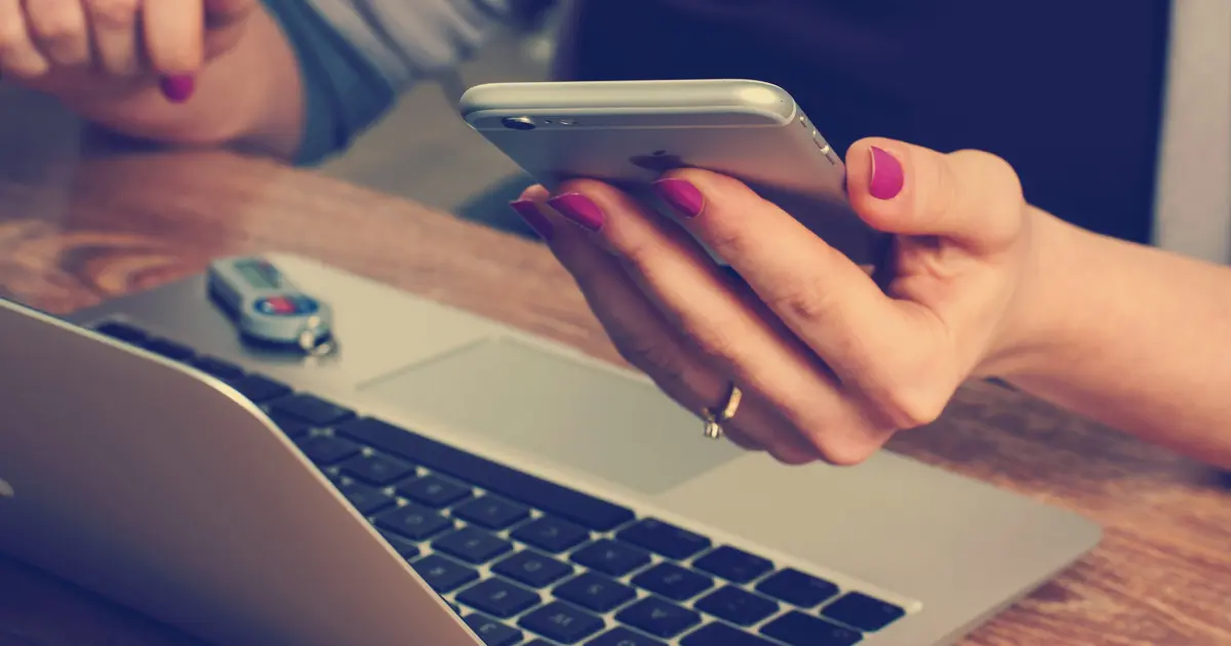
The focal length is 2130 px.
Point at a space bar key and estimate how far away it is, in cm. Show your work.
Position in the image: (487, 474)
Edges: (340, 425), (628, 521)
Size in the image = √((628 − 340)² + (521 − 425)²) = 304 px
True size ≈ 7.5 cm
Depth = focal length × true size / size in the image = 2130 × 7.5 / 304 = 52.5 cm
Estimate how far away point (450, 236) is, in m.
0.730
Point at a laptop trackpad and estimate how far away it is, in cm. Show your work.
Position in the image: (560, 412)
Edges: (361, 387), (738, 456)
Size in the image = √((738 − 361)² + (456 − 387)²) = 383 px
True size ≈ 10.4 cm
Depth = focal length × true size / size in the image = 2130 × 10.4 / 383 = 57.8 cm
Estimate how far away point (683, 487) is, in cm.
53.5
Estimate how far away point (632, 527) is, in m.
0.506
